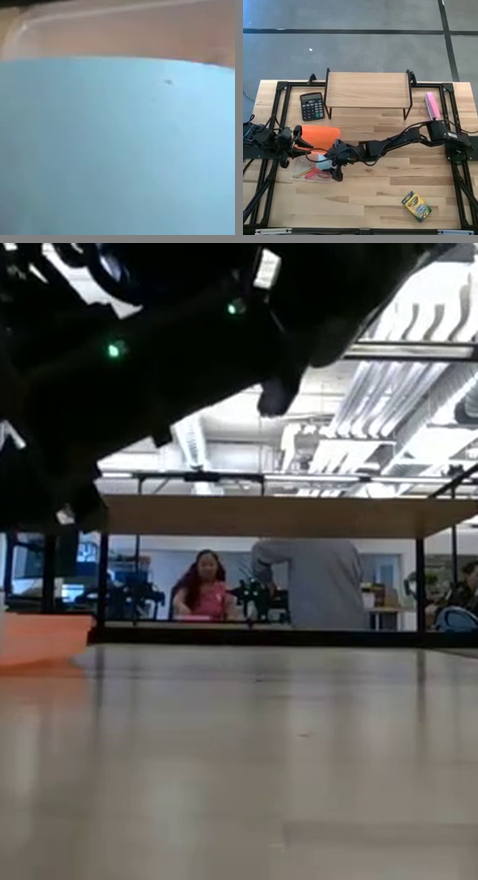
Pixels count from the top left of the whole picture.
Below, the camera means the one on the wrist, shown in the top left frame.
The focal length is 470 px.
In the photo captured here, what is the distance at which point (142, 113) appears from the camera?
84 mm

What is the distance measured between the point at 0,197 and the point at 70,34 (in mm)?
181

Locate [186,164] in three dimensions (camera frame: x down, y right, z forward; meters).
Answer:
(0.008, 0.012, 0.085)

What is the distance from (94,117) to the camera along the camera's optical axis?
8.5cm

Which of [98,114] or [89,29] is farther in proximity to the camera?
[89,29]

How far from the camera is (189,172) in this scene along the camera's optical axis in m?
0.09

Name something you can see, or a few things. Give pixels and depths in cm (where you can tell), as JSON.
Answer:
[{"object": "clear box", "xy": [231, 12]}, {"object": "light blue notepad", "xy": [133, 231], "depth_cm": 8.4}]

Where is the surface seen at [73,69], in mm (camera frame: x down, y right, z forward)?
(-9, -8, 86)

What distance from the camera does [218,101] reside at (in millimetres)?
88

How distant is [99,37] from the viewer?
0.865 feet

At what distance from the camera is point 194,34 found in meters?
0.26

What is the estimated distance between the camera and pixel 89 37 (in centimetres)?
26.4

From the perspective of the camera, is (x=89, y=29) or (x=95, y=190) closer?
(x=95, y=190)

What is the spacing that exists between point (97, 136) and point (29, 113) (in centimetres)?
1.5

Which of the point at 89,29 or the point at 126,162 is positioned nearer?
the point at 126,162

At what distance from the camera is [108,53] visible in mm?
271

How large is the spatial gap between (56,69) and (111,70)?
11mm
